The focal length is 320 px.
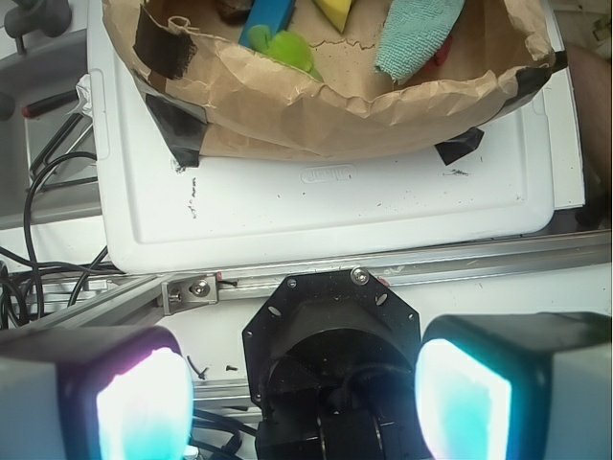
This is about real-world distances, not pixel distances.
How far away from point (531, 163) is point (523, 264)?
94 mm

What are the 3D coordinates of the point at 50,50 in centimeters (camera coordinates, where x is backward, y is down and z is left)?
(-31.4, -20.1, 26.4)

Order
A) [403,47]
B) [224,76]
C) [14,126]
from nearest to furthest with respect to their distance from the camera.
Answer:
1. [224,76]
2. [403,47]
3. [14,126]

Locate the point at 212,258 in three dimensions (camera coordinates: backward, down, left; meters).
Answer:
(-0.293, 0.022, 0.073)

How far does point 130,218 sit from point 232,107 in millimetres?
180

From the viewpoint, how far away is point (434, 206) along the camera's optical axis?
28.1 cm

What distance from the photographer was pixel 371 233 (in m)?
0.28

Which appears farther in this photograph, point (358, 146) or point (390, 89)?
point (390, 89)

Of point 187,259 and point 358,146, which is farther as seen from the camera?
point 187,259

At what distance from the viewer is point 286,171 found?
0.946 feet

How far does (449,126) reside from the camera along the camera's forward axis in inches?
6.83

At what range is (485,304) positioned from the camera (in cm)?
29.1

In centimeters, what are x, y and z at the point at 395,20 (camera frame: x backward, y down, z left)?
(-22.8, -16.1, -7.8)

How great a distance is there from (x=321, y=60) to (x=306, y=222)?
0.14 m

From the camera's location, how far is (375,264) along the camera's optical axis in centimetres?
28.9

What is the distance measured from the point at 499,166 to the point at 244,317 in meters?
0.28

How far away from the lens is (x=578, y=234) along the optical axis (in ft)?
0.92

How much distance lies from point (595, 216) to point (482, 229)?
12.0 centimetres

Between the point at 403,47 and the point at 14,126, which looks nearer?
the point at 403,47

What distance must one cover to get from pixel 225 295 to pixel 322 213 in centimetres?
11.9

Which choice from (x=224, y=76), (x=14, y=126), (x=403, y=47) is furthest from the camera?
(x=14, y=126)

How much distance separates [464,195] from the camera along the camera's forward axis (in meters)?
0.28

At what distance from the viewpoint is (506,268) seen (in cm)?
28.5
